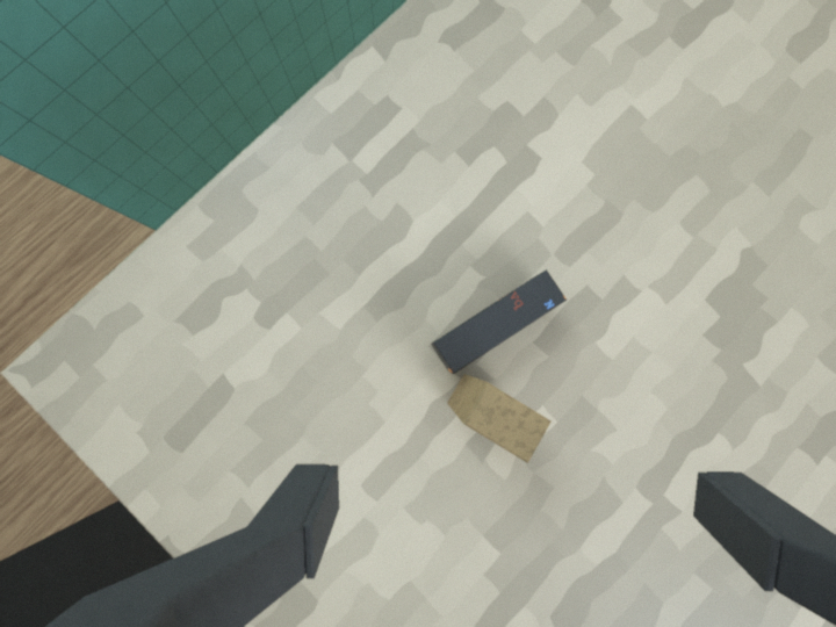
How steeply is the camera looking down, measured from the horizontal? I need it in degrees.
85°
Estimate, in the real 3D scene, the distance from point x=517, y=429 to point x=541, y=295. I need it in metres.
0.075 m
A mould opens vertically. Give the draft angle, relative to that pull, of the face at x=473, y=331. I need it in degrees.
90°
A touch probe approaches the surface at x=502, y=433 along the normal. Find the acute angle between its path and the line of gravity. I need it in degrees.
0°
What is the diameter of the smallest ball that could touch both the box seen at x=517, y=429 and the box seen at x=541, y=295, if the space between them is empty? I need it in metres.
0.005 m
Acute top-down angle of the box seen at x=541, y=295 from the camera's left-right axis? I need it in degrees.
33°
